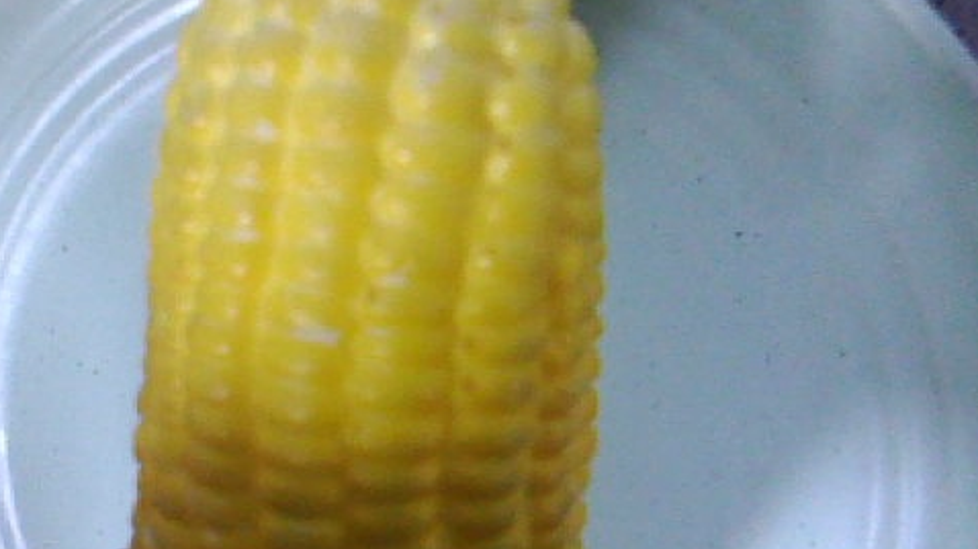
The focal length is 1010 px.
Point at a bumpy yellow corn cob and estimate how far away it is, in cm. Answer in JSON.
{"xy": [365, 443], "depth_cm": 8.5}
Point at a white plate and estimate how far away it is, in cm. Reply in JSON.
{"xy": [801, 500], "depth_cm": 14.1}
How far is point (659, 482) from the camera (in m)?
0.148
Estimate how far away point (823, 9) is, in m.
0.119
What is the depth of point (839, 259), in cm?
13.2
